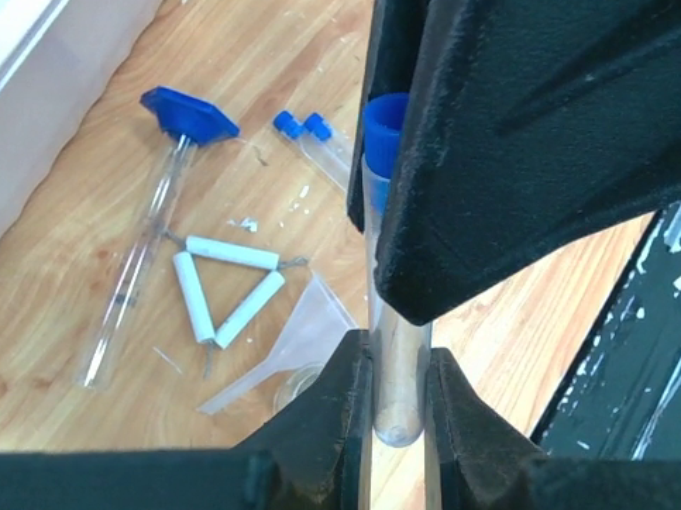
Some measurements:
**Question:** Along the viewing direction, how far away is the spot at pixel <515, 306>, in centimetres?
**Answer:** 40.1 centimetres.

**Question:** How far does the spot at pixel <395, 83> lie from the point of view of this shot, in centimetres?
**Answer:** 9.8 centimetres.

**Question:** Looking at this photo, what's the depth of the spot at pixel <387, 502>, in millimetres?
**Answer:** 358 millimetres.

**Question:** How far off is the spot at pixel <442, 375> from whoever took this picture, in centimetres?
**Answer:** 11.4 centimetres.

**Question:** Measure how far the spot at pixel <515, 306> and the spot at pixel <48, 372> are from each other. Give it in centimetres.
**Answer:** 28.4 centimetres.

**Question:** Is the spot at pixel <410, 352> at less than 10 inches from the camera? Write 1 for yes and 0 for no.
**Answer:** 1

